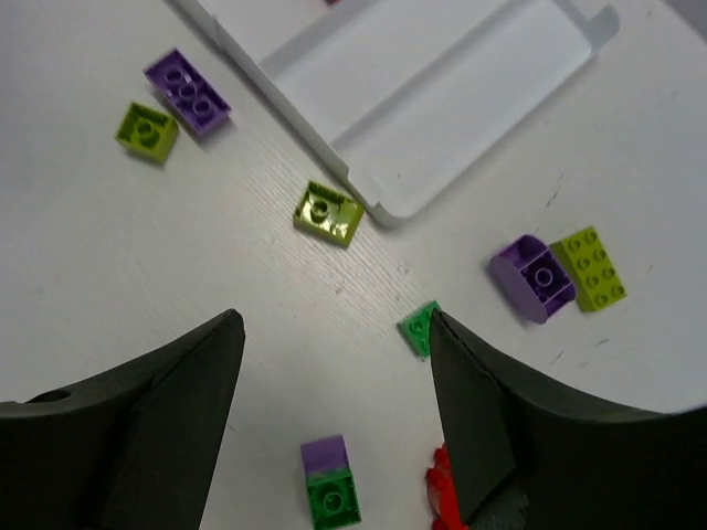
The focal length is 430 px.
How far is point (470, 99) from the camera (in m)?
0.367
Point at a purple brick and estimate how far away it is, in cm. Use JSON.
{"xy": [325, 455], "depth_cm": 31.0}
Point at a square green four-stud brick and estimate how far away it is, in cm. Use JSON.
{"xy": [413, 326], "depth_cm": 33.0}
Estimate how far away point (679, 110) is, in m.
0.393
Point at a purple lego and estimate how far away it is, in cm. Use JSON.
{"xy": [531, 276], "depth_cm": 32.0}
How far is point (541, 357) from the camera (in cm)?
35.3
